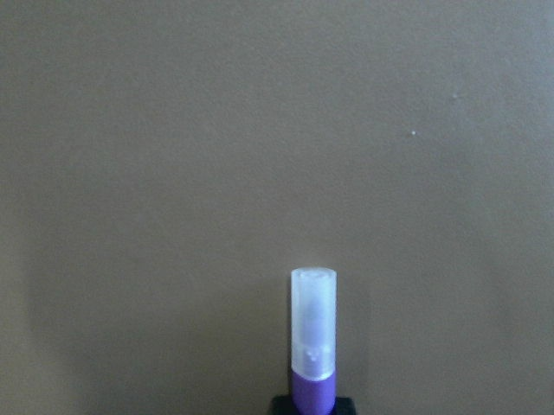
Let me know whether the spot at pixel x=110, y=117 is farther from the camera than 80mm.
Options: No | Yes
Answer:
Yes
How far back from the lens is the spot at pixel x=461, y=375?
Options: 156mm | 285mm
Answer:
156mm
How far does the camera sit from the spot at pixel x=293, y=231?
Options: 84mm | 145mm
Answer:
145mm
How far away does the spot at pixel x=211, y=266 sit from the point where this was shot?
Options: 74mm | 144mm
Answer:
144mm
